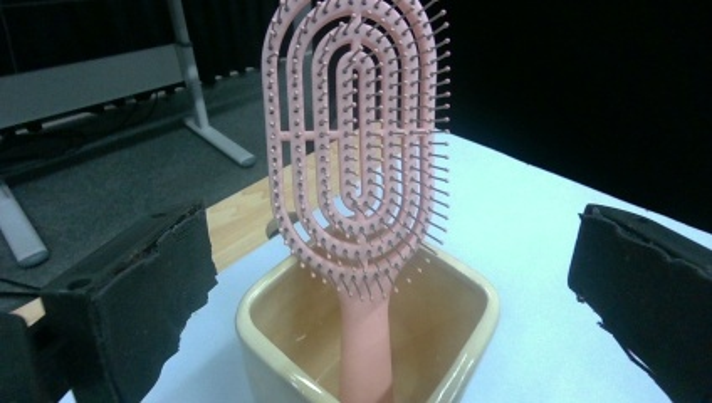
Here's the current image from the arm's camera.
- Could you estimate how far the cup located at (437, 323) is from the camera? Measure in cm.
- 18.0 cm.
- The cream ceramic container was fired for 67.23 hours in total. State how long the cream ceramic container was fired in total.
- The cream ceramic container was fired for 67.23 hours in total.
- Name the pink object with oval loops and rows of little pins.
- A hairbrush
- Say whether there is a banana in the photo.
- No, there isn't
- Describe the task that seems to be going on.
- A gripper seems to be either putting a hairbrush into a ceramic container or taking it out.
- What is the distance between the camera and pixel (9, 245)? Measure in cm.
- 107.8 cm.
